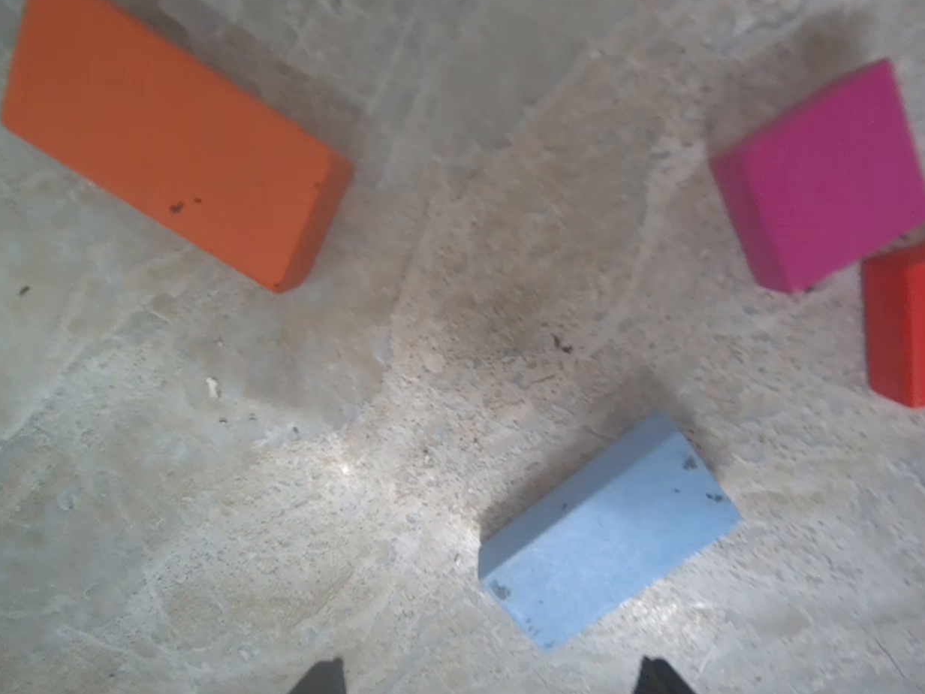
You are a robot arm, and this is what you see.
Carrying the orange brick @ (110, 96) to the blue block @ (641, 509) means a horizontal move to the right in the frame.
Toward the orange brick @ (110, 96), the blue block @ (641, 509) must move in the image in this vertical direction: up.
